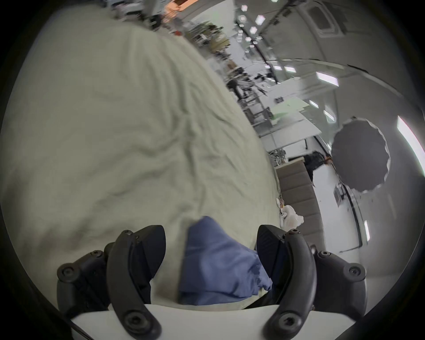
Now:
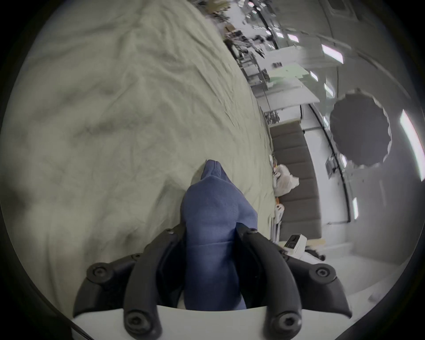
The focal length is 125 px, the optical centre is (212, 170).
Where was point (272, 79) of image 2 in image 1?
[276, 116]
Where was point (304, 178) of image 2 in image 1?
[309, 215]
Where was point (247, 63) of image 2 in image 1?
[252, 102]
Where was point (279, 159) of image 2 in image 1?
[286, 198]
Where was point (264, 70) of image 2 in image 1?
[268, 108]
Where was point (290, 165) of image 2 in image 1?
[296, 203]
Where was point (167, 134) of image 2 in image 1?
[220, 217]
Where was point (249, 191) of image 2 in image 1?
hidden
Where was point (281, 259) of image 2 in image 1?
on the gripper
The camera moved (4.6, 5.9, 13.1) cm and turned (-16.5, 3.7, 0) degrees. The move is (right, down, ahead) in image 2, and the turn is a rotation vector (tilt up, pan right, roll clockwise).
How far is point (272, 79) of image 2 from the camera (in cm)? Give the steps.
Same point in image 1: (276, 116)
Lens distortion: too large to triangulate
Estimated depth ≈ 274.7 cm
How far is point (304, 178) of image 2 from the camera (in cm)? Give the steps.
Same point in image 1: (309, 215)
Lens distortion: too large to triangulate
Estimated depth ≈ 83.5 cm
